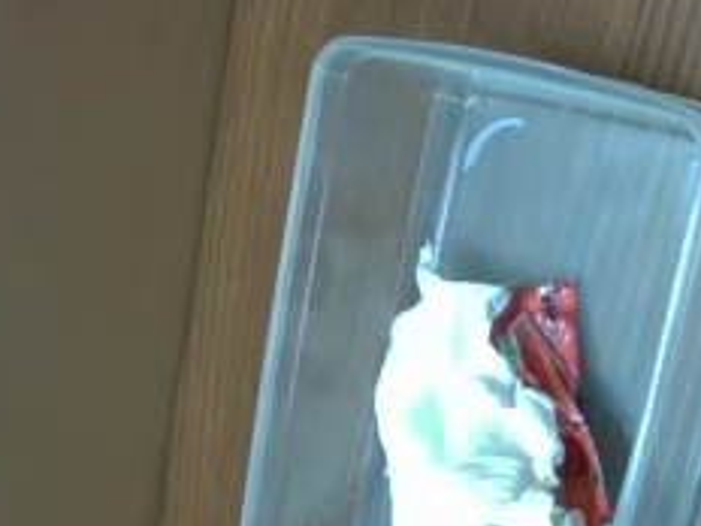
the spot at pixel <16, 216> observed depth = 55.7 centimeters.
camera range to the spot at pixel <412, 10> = 52.6 centimeters.
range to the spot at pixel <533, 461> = 42.9 centimeters.
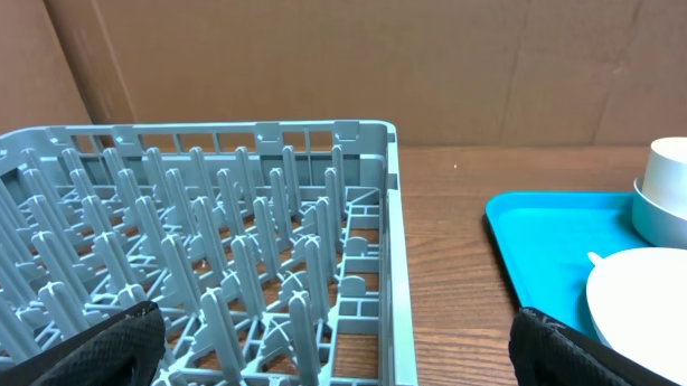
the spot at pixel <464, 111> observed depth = 57.7 centimeters.
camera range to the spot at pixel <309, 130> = 43.1 centimeters.
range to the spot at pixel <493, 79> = 54.6 centimeters.
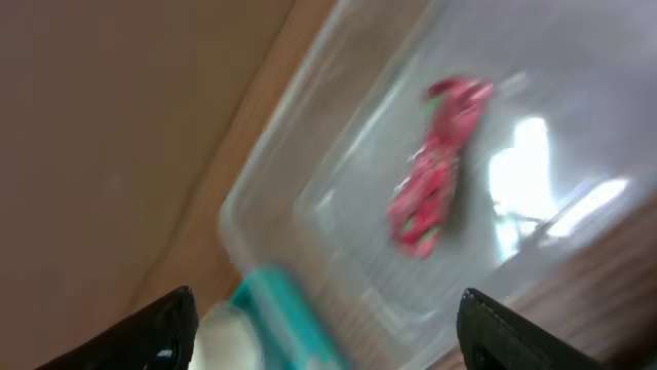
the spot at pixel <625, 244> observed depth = 19.9 centimeters.
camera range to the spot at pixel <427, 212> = 25.5 centimeters.
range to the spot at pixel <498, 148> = 24.2 centimeters.
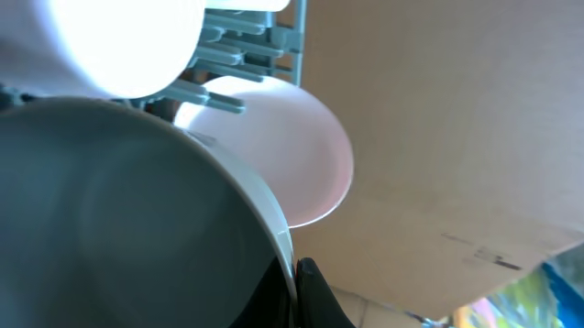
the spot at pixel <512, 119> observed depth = 53.0 centimeters.
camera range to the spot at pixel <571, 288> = 137.5 centimeters.
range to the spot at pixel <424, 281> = 102.2 centimeters.
